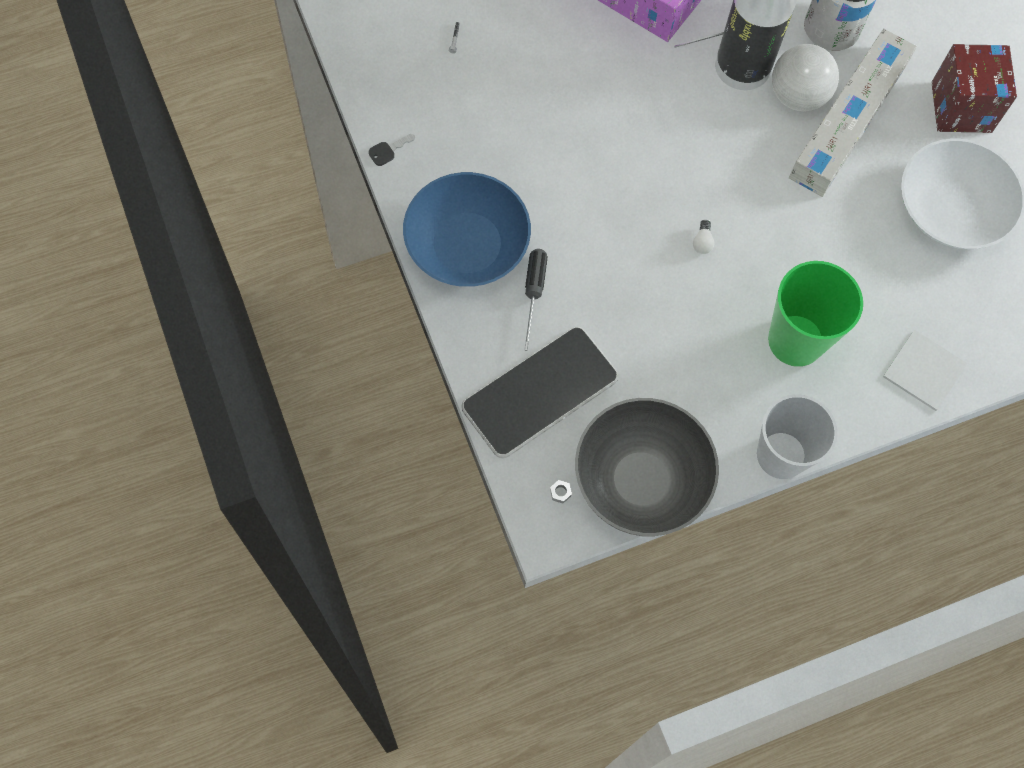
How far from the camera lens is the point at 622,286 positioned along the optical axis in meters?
1.411

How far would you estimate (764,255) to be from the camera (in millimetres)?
1428

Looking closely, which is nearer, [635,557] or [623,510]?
[623,510]

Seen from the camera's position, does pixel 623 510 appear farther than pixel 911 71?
No

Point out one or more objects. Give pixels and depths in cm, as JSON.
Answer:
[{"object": "bowl", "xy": [466, 229], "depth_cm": 142.5}, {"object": "bulb", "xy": [704, 238], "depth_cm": 140.8}]

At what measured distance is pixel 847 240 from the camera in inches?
56.59

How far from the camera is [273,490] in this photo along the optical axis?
3.156 feet

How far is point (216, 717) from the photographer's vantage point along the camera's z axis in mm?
2119

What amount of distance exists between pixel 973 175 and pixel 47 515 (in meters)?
1.570

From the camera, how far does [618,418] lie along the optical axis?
1.328 meters

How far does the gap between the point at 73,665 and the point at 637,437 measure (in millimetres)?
1226

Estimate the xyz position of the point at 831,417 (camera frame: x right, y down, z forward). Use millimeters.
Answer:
(309, 32, 1278)

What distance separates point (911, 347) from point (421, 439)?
1080mm

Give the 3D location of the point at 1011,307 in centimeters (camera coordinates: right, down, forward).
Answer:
(53.4, -8.2, 141.4)

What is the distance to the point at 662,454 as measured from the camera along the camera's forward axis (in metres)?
1.341

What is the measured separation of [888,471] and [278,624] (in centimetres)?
107.3

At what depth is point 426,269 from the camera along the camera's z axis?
1.377 metres

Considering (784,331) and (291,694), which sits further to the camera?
(291,694)
